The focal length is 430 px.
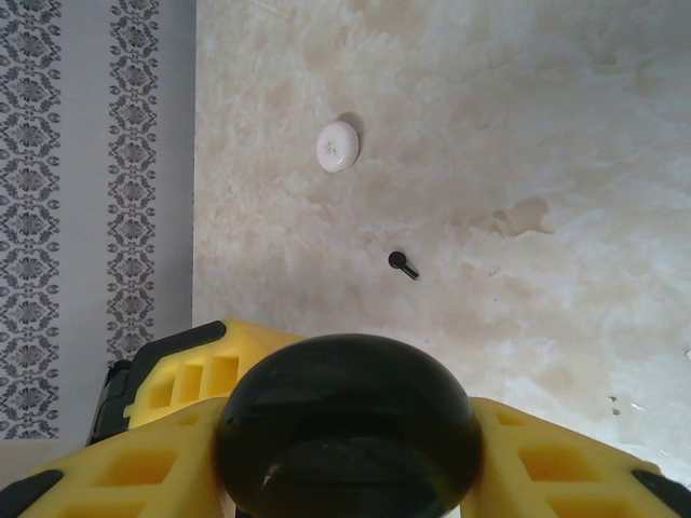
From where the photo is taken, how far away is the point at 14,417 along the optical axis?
565 mm

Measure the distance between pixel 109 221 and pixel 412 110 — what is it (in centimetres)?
50.4

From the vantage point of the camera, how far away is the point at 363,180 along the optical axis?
411 mm

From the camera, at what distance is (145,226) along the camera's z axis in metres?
0.679

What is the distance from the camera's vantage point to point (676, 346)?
0.241m

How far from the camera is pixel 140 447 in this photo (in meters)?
0.071

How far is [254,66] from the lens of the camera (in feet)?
1.781

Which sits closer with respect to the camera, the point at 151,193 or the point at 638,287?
the point at 638,287

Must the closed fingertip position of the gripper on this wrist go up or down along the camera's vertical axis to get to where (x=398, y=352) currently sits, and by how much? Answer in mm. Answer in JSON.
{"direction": "up", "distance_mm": 19}

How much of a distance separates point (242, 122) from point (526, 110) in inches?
15.08

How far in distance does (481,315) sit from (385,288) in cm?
9.5

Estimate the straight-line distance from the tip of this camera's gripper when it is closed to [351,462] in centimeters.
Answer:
2.2

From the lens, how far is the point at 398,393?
7.2 centimetres

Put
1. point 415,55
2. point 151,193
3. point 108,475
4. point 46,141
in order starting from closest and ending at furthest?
point 108,475 → point 415,55 → point 46,141 → point 151,193

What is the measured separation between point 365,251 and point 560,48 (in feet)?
0.734

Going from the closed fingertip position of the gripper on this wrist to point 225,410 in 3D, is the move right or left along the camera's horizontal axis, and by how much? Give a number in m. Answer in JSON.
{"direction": "left", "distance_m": 0.023}

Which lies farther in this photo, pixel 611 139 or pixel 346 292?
pixel 346 292

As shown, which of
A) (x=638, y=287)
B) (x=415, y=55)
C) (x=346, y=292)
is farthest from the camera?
(x=346, y=292)

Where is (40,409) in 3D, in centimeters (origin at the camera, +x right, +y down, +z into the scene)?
(-42.5, 20.3, 58.5)

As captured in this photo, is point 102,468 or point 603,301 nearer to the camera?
point 102,468

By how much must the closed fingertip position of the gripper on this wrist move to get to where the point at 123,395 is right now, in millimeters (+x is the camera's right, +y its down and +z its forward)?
(-70, 6, 38)

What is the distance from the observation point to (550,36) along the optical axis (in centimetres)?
28.9

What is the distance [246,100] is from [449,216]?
34.8 cm

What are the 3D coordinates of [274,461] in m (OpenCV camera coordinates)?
(-0.012, 0.033, 0.071)

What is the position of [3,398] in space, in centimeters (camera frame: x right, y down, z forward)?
(-45.2, 17.9, 55.6)

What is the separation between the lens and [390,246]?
389mm

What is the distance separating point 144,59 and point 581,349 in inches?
28.50
